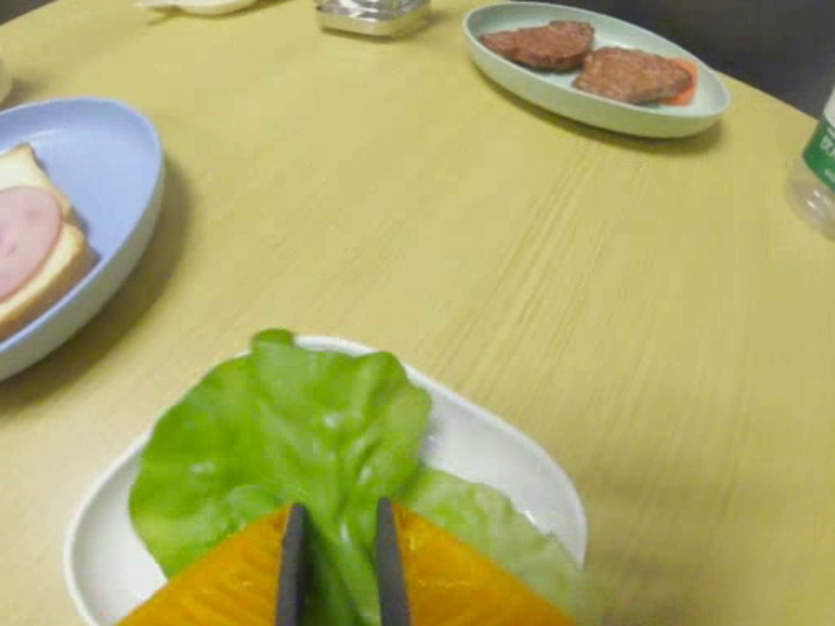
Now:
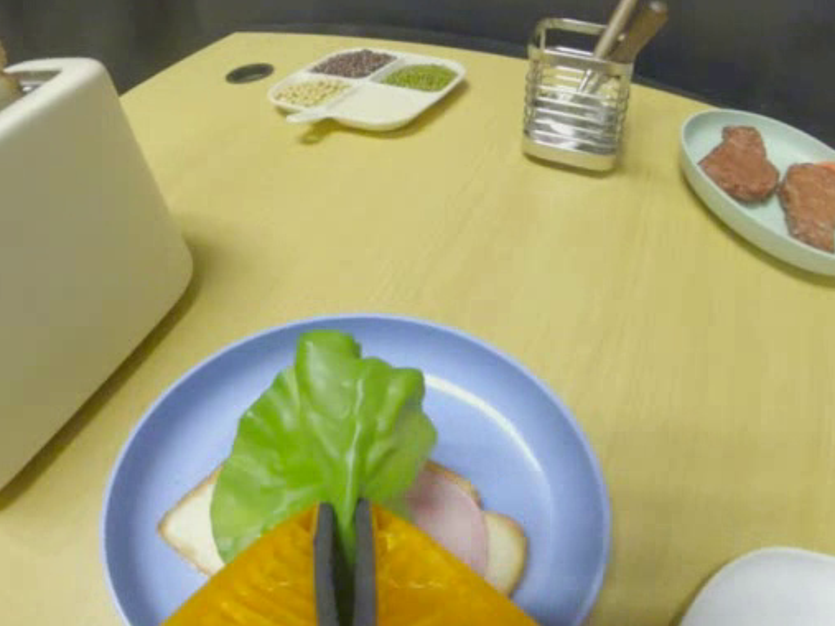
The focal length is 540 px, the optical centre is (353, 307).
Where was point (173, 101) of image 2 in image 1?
[86, 2]
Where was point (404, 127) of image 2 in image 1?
[228, 12]
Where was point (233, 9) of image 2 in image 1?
out of view
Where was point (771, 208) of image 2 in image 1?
[568, 75]
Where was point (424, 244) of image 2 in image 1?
[179, 88]
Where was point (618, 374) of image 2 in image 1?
[275, 178]
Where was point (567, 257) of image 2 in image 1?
[294, 98]
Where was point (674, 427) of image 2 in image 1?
[306, 223]
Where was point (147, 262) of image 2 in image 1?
out of view
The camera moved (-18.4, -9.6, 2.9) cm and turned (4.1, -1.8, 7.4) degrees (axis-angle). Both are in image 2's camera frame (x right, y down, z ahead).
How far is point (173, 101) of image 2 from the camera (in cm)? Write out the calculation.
In image 1: (86, 2)
Lens distortion: too large to triangulate
Depth by eye ~ 54.0 cm
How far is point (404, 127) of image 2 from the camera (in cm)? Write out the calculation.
In image 1: (228, 12)
Lens distortion: too large to triangulate
Depth by eye ~ 44.5 cm
